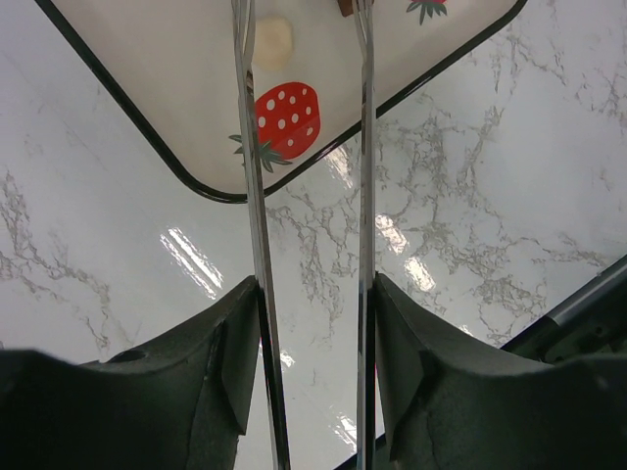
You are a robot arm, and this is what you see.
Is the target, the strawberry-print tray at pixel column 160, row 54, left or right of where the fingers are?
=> Hmm, left.
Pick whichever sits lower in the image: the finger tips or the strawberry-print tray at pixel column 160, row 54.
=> The finger tips are lower in the image.
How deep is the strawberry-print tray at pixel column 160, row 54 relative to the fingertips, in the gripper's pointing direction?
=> 151mm more.
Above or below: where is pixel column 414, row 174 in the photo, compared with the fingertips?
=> In the photo, pixel column 414, row 174 is above the fingertips.
